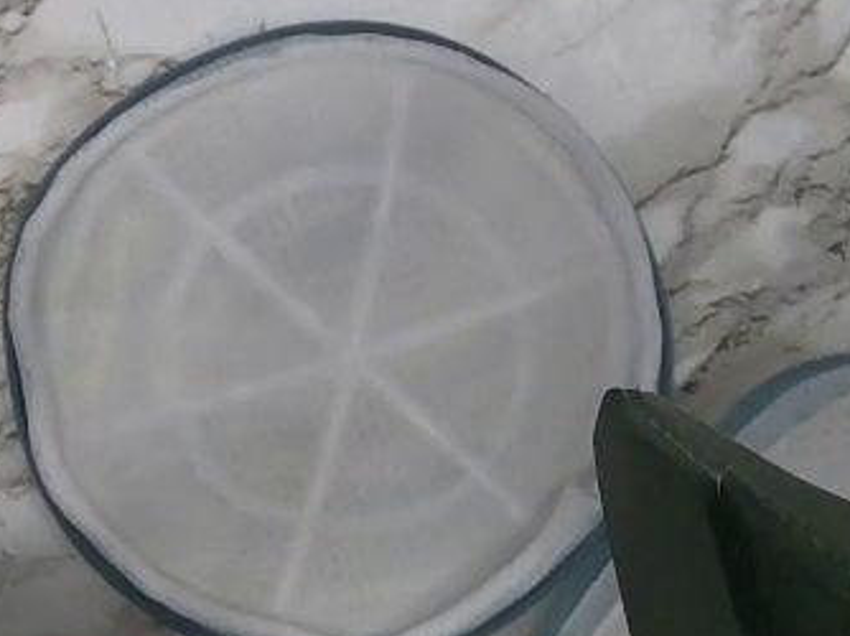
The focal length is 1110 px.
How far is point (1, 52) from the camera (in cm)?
26.7
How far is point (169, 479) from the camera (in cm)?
27.7
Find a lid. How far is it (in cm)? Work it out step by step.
Position in the image: (332, 339)
Edge pixels: (142, 606), (514, 74)
Span in pixels = √((514 - 142)² + (606 - 74)²) = 649 px
Real span ≈ 16.4 cm
Depth = focal length · real span / span in pixels = 1110 · 16.4 / 649 = 28.0 cm
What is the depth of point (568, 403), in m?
0.287
